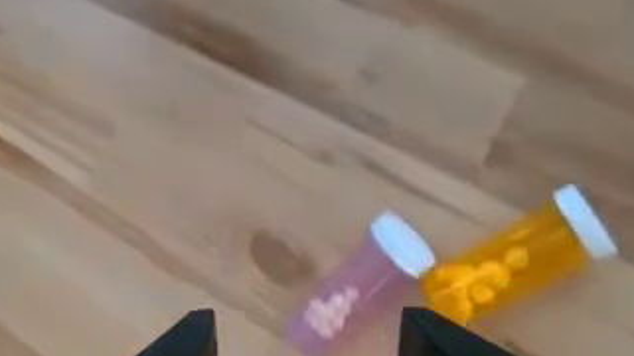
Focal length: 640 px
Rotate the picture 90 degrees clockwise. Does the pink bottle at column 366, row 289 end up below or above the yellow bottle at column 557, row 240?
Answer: Above.
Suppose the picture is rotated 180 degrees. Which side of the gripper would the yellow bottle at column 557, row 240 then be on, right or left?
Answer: Left.
